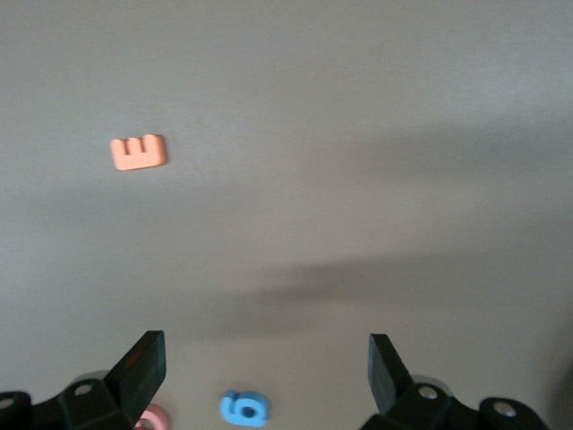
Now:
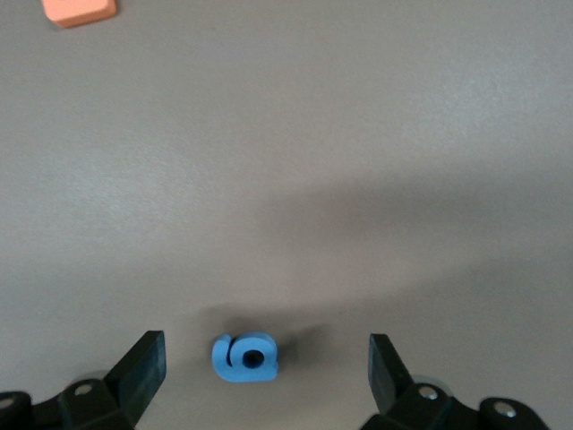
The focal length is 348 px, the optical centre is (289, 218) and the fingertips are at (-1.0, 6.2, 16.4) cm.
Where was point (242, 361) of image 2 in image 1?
[240, 412]
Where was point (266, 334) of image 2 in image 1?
[260, 395]
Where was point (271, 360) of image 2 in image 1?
[262, 415]
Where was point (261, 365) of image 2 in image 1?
[255, 417]
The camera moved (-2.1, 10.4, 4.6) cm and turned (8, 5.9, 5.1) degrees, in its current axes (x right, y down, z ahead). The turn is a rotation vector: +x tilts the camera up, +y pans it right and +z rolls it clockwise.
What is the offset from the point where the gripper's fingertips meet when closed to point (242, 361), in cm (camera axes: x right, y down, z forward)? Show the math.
Same point in image 1: (240, 412)
Lens distortion: small
Corrected for the turn = (240, 412) rotated by (-8, -5.9, -5.1) degrees = (218, 492)
Shift in y = 492 − 361 = 131 px
Pixels from centre = 492 − 218 = 274 px
Depth = (focal length × move down − pixels from centre × move ahead) ÷ shift = (348 × 10.4 − 274 × 4.6) ÷ 131 = (3619.2 − 1260.4) ÷ 131 = 2358.8 ÷ 131 = 18.0 cm
Right of the camera = (x − centre x) × depth ÷ focal length = (242 − 289) × 18.0 ÷ 348 = -2.4 cm
Down from the camera = (y − centre y) × depth ÷ focal length = (361 − 218) × 18.0 ÷ 348 = 7.4 cm
Offset = (right, down, depth) − fingertips = (-2.4, 7.4, 18.0) − (-1.0, 6.2, 16.4) = (-1.4, 1.2, 1.6) cm
Would the fingertips close on that exact spot? maybe
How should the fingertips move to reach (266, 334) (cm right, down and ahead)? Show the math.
Same point in image 1: (260, 395)
Lens distortion: small
Corrected for the turn = (260, 395) rotated by (-8, -5.9, -5.1) degrees = (239, 468)
Shift in y = 468 − 334 = 134 px
Pixels from centre = 468 − 218 = 250 px
Depth = (focal length × move down − pixels from centre × move ahead) ÷ shift = (348 × 10.4 − 250 × 4.6) ÷ 134 = (3619.2 − 1150) ÷ 134 = 2469.2 ÷ 134 = 18.4 cm
Right of the camera = (x − centre x) × depth ÷ focal length = (266 − 289) × 18.4 ÷ 348 = -1.2 cm
Down from the camera = (y − centre y) × depth ÷ focal length = (334 − 218) × 18.4 ÷ 348 = 6.1 cm
Offset = (right, down, depth) − fingertips = (-1.2, 6.1, 18.4) − (-1.0, 6.2, 16.4) = (-0.2, -0.1, 2.0) cm
Would the fingertips close on that exact spot? no
